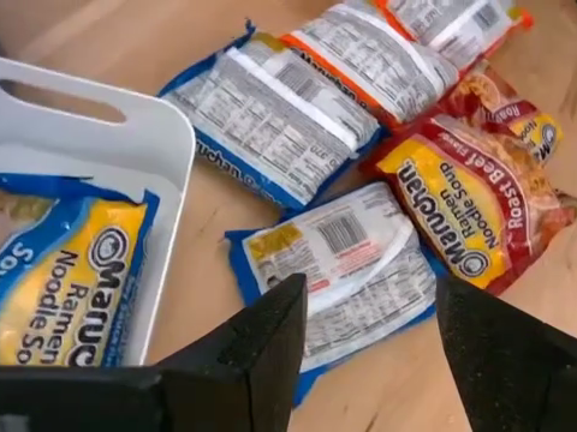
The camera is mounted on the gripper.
> Compared with the spot now at the image centre, does the white bin located at (11, 136) slip out of the picture earlier or later when the camera turns right?
earlier
> If you had to point to where the white bin located at (11, 136) isn't, would you point right or left of centre?
right
